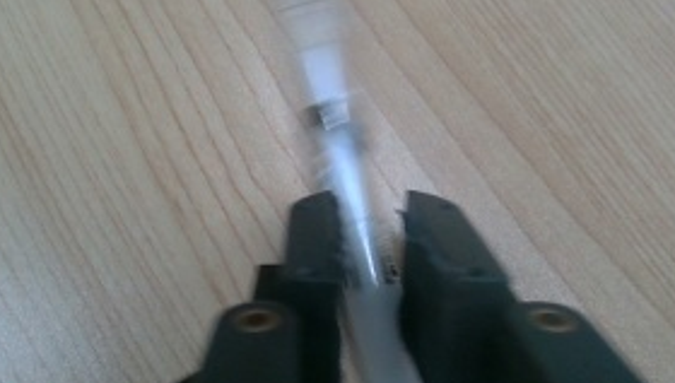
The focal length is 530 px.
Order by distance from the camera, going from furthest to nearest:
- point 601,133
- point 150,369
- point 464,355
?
point 601,133
point 150,369
point 464,355

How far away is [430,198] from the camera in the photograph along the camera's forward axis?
0.311 feet

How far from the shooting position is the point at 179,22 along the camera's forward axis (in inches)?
5.47

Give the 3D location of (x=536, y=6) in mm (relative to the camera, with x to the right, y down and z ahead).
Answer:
(52, -49, 140)

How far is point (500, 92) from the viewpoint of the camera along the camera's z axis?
0.428 ft

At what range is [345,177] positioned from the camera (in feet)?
0.37

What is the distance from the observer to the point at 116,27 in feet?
0.45

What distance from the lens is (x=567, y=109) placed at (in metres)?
0.13

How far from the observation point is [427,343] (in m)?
0.08

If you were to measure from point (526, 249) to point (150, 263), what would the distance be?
8.3 centimetres

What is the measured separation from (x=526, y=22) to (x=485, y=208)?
0.05 metres

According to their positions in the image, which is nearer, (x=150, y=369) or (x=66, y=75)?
(x=150, y=369)

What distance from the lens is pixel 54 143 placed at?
0.12 m

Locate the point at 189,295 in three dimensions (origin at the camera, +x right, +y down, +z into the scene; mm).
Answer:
(-32, 22, 111)

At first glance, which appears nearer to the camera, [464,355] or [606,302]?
[464,355]

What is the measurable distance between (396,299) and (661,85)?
0.302 ft

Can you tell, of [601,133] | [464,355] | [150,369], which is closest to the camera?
[464,355]

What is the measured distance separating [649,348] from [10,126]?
0.504ft

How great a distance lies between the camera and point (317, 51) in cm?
13.5

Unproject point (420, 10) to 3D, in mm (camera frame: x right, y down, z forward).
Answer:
(22, -48, 140)

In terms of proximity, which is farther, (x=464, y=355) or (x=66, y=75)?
(x=66, y=75)

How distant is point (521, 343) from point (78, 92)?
119mm

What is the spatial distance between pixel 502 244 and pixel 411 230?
3.9 centimetres
